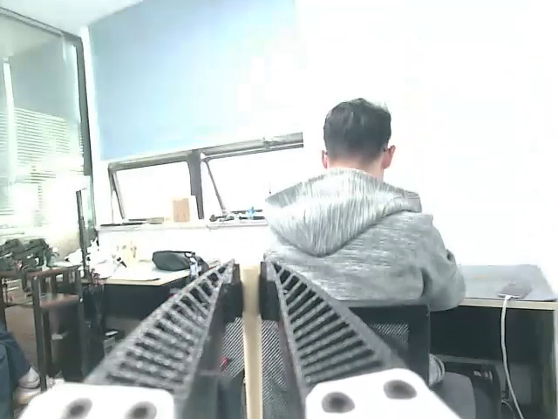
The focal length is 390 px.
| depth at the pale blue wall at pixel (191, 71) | 259.1 centimetres |
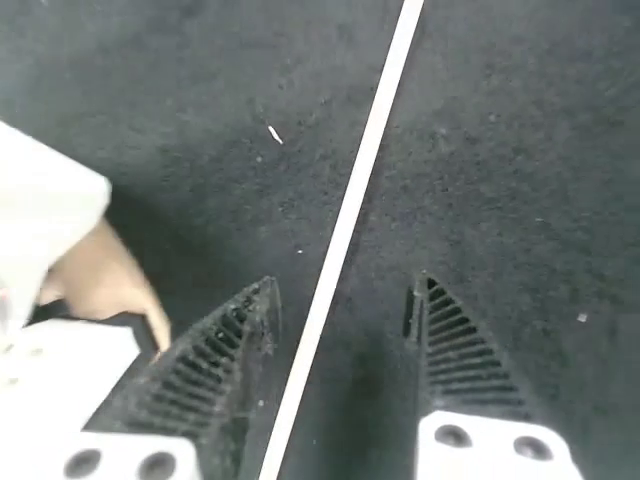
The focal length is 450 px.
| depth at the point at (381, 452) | 15.1 centimetres |
